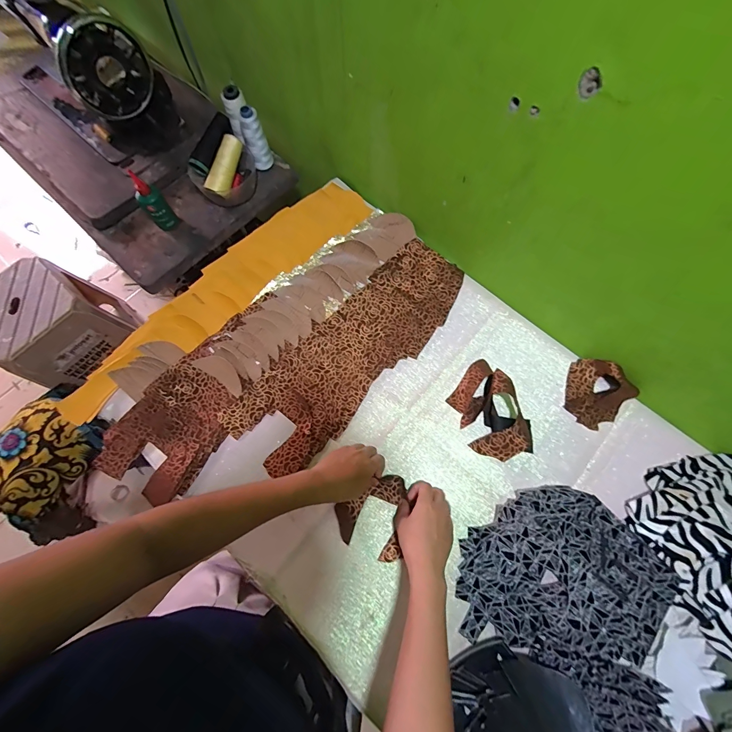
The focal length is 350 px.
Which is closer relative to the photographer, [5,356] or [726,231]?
[726,231]

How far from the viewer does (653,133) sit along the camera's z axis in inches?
12.52

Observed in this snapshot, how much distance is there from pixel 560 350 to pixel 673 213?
0.279 m

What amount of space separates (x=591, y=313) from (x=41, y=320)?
1401 millimetres

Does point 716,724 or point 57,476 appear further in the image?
point 57,476

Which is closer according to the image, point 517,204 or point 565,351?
point 517,204

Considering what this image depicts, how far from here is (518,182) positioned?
17.39 inches

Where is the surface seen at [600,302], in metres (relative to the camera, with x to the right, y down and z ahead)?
(0.324, -0.087, 0.477)

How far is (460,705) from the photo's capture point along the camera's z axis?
0.426 metres

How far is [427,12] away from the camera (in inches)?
14.73

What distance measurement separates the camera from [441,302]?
0.626 meters

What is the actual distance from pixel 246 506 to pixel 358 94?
1.974 feet

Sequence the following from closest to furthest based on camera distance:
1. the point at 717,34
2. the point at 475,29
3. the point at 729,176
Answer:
1. the point at 717,34
2. the point at 729,176
3. the point at 475,29

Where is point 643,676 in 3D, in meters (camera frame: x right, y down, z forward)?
(0.346, 0.388, 0.431)

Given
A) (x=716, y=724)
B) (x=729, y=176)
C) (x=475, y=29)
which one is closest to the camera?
(x=729, y=176)

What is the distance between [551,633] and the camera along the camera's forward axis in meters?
0.458

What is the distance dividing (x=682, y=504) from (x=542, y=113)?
0.545 metres

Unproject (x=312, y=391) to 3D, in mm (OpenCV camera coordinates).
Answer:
(-90, 43, 575)

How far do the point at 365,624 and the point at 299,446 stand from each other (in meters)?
0.263

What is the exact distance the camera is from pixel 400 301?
2.053 feet

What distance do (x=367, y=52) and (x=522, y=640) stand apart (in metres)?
0.814

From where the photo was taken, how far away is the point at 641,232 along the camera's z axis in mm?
379

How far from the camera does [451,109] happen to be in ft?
1.444
